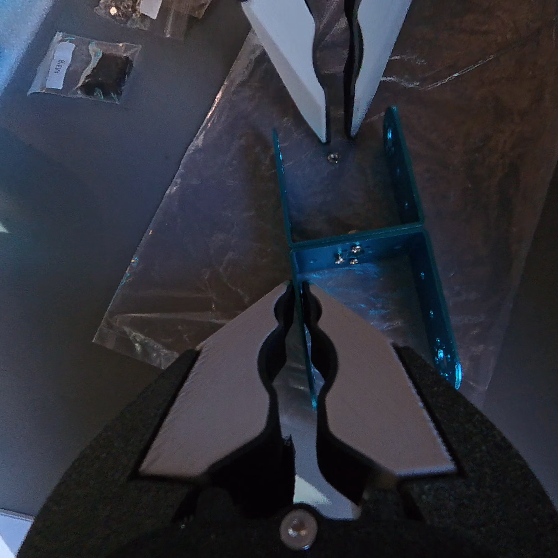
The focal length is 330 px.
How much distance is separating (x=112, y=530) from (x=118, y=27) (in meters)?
0.263

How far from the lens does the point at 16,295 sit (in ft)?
0.585

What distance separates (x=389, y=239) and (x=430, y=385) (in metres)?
0.071

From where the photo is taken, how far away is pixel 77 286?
0.573 ft

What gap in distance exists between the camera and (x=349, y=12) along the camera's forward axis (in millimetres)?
134

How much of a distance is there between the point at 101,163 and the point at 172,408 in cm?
16.7

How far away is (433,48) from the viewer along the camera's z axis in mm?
186

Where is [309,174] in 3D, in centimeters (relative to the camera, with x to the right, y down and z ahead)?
(1.7, -5.1, 17.4)

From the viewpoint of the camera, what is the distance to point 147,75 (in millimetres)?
210

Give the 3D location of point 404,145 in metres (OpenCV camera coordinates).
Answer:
(0.055, -0.056, 0.146)

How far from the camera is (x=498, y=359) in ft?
0.434

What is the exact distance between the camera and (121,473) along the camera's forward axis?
6.2 cm

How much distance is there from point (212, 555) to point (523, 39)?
0.832 ft

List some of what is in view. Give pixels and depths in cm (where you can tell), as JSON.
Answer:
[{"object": "blue metal bracket assembly", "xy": [361, 250], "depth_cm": 14.2}, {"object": "clear plastic bag", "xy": [208, 242]}]

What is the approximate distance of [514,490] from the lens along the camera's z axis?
53 millimetres
